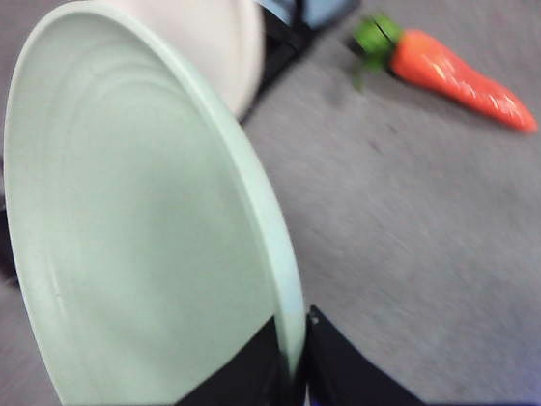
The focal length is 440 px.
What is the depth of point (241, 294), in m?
0.145
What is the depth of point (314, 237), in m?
0.382
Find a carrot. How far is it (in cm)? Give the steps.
Position in the image: (418, 58)
Edge pixels: (355, 33), (520, 101)
Apparent span = √((520 − 355)² + (101 − 33)²) = 178 px
Actual span ≈ 15.8 cm
Distance = focal length × actual span ÷ apparent span = 440 × 15.8 ÷ 178 = 39.1 cm
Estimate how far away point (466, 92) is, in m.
0.384
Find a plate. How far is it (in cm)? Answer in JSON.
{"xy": [154, 255], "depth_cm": 17.9}
